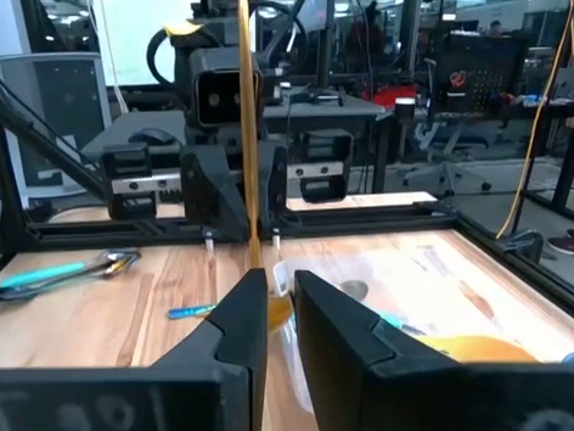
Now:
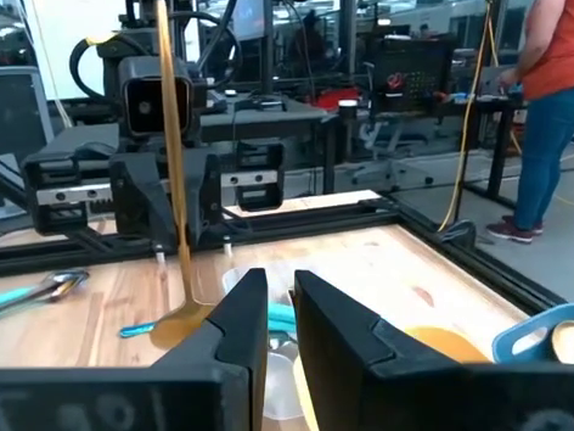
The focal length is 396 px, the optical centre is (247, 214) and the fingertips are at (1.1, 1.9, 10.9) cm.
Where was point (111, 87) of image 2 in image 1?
[181, 77]
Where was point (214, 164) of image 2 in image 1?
[282, 156]
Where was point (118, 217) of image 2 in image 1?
[187, 207]
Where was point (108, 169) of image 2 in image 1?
[179, 160]
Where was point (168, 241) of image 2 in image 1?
[240, 233]
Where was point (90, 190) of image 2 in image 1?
[160, 180]
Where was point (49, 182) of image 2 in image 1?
[122, 171]
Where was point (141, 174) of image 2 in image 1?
[212, 166]
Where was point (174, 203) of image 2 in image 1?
[247, 196]
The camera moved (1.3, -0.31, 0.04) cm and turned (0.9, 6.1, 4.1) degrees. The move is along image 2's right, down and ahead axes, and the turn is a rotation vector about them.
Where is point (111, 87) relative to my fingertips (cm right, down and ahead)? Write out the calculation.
Match in image 1: (181, 77)
Lens distortion: small
Without the rotation = (181, 77) rotated by (-0.9, -6.1, -4.1) degrees = (128, 87)
Shift in x = 128 − 111 = 17 px
Pixels from centre = 128 − 247 = -119 px
Depth = (focal length × move right − pixels from centre × move ahead) ÷ shift = (396 × 1.3 − (-119) × 0.04) ÷ 17 = (514.8 − (-4.76)) ÷ 17 = 519.56 ÷ 17 = 30.6 cm
Right of the camera = (x − centre x) × depth ÷ focal length = (111 − 247) × 30.6 ÷ 396 = -10.5 cm
Down from the camera = (y − centre y) × depth ÷ focal length = (87 − 214) × 30.6 ÷ 396 = -9.8 cm
From the fingertips = (right, down, depth) − fingertips = (-10.5, -9.8, 30.6) − (1.1, 1.9, 10.9) = (-11.6, -11.7, 19.7) cm
If I closed now, would that point be between the fingertips? no
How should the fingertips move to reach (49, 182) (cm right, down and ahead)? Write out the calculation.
Match in image 1: (122, 171)
Lens distortion: small, but there's too little parallax to triangulate reliably
Depth ≈ 26.7 cm
Right of the camera ≈ -13.5 cm
Down from the camera ≈ -2.2 cm
From the fingertips = (right, down, depth) − fingertips = (-13.5, -2.2, 26.7) − (1.1, 1.9, 10.9) = (-14.6, -4.1, 15.8) cm
If I closed now, would that point be between the fingertips? no
